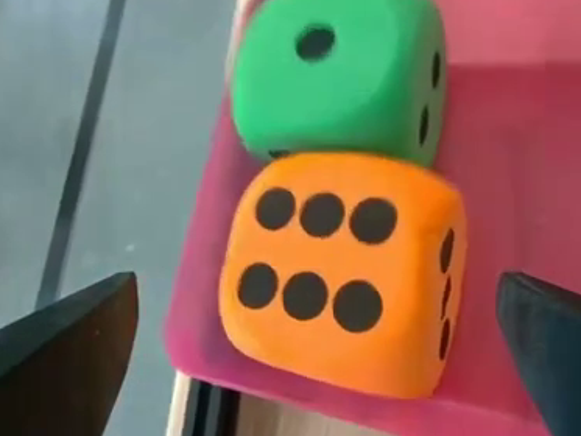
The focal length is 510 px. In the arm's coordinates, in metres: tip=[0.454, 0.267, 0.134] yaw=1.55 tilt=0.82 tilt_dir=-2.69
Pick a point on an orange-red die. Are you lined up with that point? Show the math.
Orange-red die: pixel (341, 268)
Spot straight below the gripper: (389, 322)
Error right in the image ≈ -0.014 m
Error up in the image ≈ 0.019 m
Image right, in the arm's axes = (cos(yaw), sin(yaw)) = (cos(1.55), sin(1.55)) = (0.021, 1.000)
Image up, in the arm's axes = (-sin(yaw), cos(yaw)) = (-1.000, 0.021)
Move = error right * image right + error up * image up = -0.014 * (0.021, 1.000) + 0.019 * (-1.000, 0.021) = (-0.019, -0.014) m
New position = tip + move = (0.454, 0.267) + (-0.019, -0.014) = (0.435, 0.253) m
Distance to move = sqrt((-0.019)^2 + (-0.014)^2) = 0.024 m
Lined up (within 0.02 m)? 0.024 >= 0.02, so no
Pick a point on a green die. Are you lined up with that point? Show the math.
Green die: pixel (341, 66)
Spot straight below the gripper: (389, 322)
Error right in the image ≈ -0.010 m
Error up in the image ≈ 0.097 m
Image right, in the arm's axes = (cos(yaw), sin(yaw)) = (cos(1.55), sin(1.55)) = (0.021, 1.000)
Image up, in the arm's axes = (-sin(yaw), cos(yaw)) = (-1.000, 0.021)
Move = error right * image right + error up * image up = -0.010 * (0.021, 1.000) + 0.097 * (-1.000, 0.021) = (-0.097, -0.008) m
New position = tip + move = (0.454, 0.267) + (-0.097, -0.008) = (0.357, 0.259) m
Distance to move = sqrt((-0.097)^2 + (-0.008)^2) = 0.097 m
Lined up (within 0.02 m)? 0.097 >= 0.02, so no
